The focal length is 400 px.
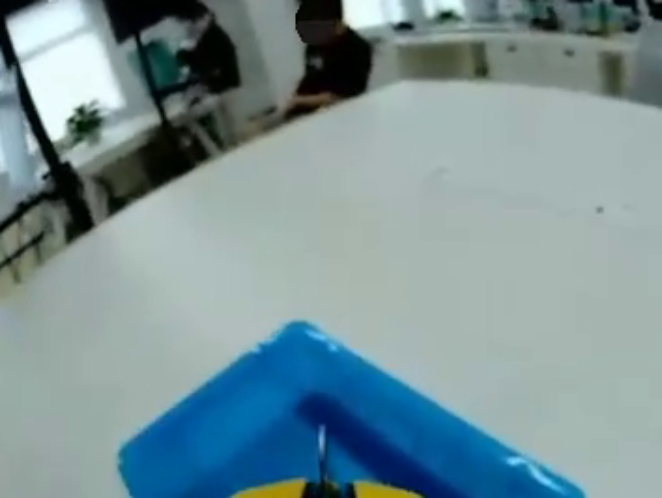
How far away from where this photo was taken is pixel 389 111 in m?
0.796

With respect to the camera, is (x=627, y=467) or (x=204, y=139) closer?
(x=627, y=467)

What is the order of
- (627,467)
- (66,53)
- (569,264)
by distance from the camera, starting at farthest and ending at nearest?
(66,53) > (569,264) > (627,467)

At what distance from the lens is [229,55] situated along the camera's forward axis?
7.050ft

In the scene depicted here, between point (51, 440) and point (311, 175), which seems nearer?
point (51, 440)

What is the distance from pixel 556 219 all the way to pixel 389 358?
22.1 cm

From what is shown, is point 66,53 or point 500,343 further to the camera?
point 66,53

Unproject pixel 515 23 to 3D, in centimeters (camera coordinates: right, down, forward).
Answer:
(237.2, -299.0, 415.5)

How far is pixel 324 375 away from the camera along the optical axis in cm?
20.5

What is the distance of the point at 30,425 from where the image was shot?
248mm

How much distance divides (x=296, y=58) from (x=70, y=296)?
3.506 meters

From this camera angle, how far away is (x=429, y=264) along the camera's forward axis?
0.317 m

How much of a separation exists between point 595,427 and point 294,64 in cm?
380.7

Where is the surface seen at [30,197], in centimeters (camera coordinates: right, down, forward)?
(-55.2, -11.1, 57.7)

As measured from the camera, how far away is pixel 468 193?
0.409 metres

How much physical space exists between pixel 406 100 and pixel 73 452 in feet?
2.911

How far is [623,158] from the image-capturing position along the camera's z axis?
41.9cm

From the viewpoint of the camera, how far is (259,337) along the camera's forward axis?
0.945 ft

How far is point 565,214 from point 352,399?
0.928 feet

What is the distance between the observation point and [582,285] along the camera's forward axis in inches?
9.97

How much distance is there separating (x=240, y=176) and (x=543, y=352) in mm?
538

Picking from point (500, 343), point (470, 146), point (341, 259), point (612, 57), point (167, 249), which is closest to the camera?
point (500, 343)

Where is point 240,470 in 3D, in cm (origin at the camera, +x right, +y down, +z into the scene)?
(-5.0, 12.1, 18.9)
